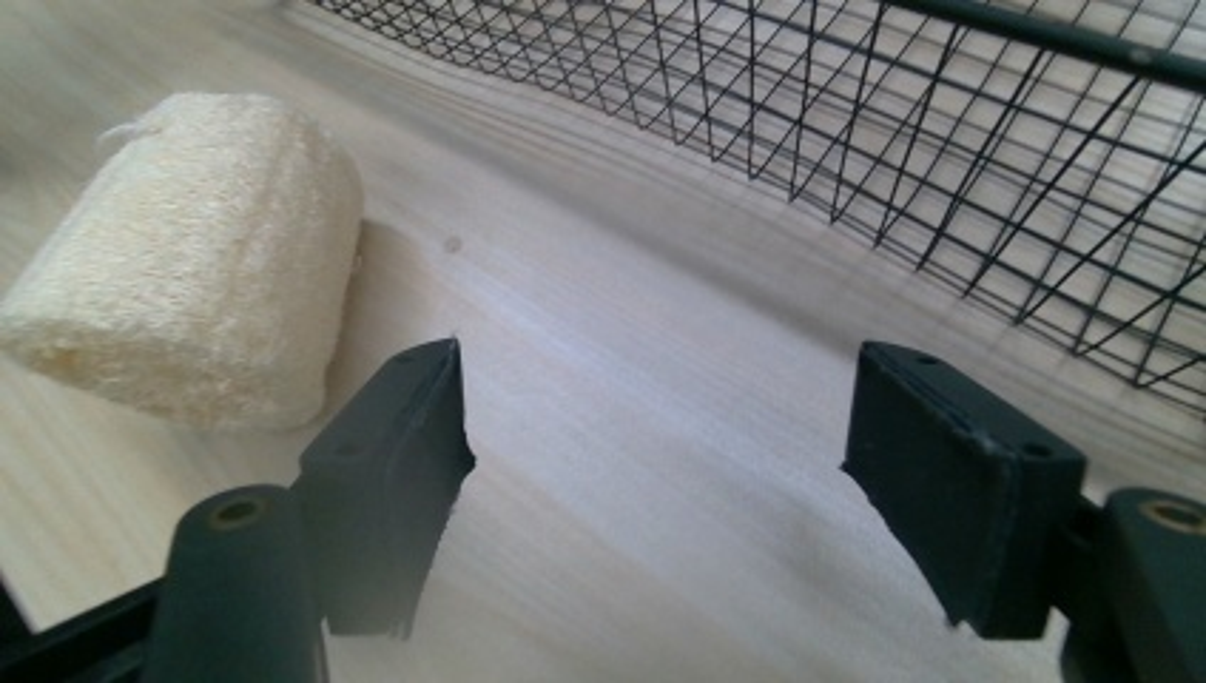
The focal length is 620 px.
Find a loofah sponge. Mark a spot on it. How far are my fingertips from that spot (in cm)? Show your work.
Where the fingertips would meet: at (651, 377), depth ≈ 11.2 cm
Loofah sponge: at (174, 305), depth ≈ 12.7 cm
Ahead = object depth − fingertip depth = 12.7 − 11.2 = 1.5 cm
Right of the fingertips ≈ -9.7 cm
Down from the fingertips ≈ -1.4 cm
Distance = √(ahead² + right² + down²) = √(1.5² + (-9.7)² + (-1.4)²) = 9.9 cm
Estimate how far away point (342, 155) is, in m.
0.176
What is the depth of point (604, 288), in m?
0.176
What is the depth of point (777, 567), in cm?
13.5
